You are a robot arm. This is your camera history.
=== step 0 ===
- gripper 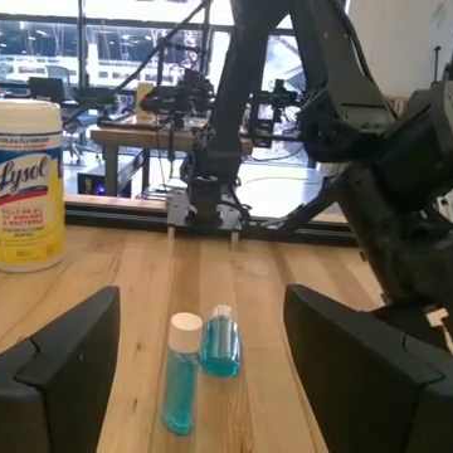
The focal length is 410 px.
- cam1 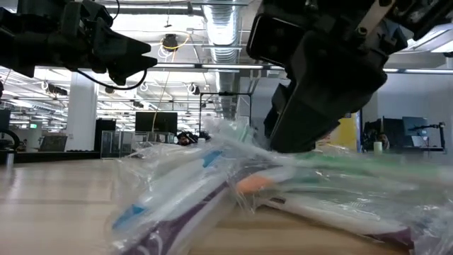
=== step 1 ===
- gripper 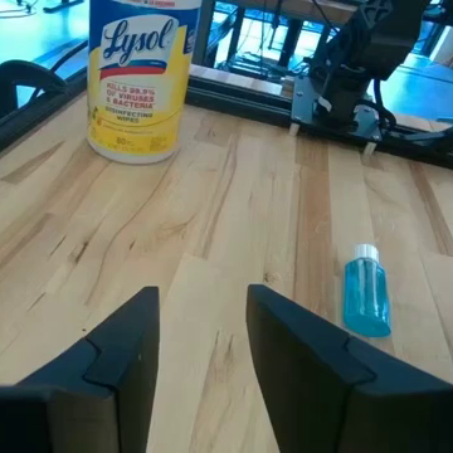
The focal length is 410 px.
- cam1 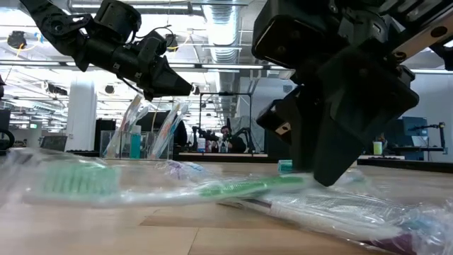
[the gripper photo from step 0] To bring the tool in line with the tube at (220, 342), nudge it right.
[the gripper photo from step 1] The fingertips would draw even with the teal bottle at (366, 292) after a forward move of 18.9 cm.
